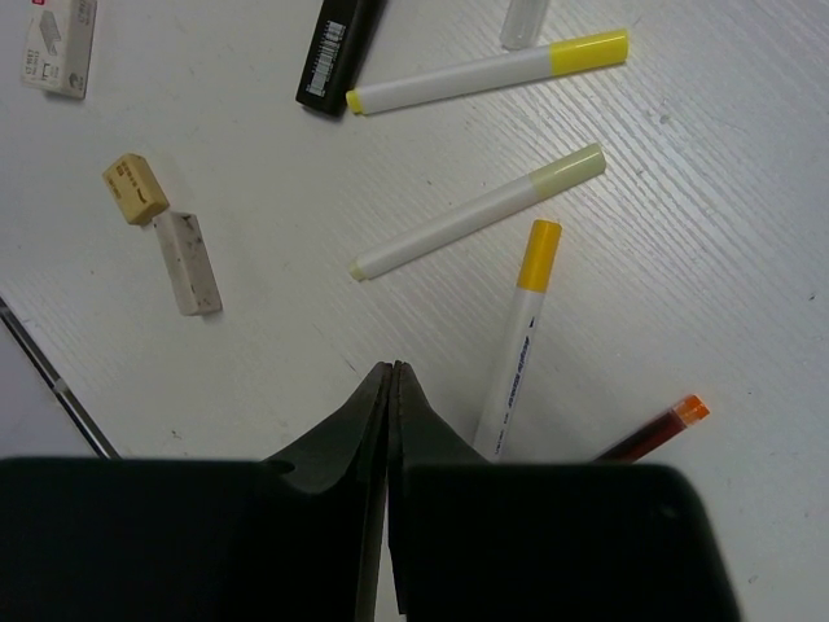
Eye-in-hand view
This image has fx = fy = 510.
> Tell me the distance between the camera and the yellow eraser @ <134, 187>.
Depth: 27.0 cm.
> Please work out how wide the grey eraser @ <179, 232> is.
Maybe 2.1 cm.
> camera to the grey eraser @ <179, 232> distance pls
I'd say 26.1 cm.
